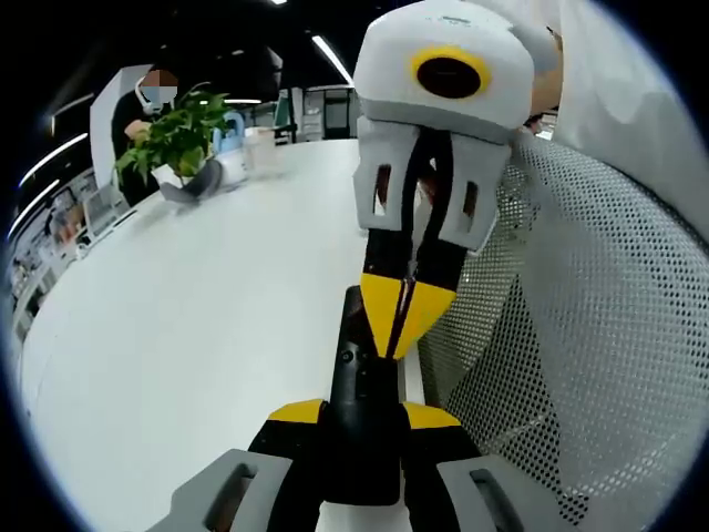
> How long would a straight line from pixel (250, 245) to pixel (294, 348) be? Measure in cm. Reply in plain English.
Looks like 17.0 centimeters.
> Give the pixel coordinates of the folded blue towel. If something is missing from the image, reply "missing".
missing
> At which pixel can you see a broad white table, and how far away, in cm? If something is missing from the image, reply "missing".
(188, 333), 16.1 centimeters
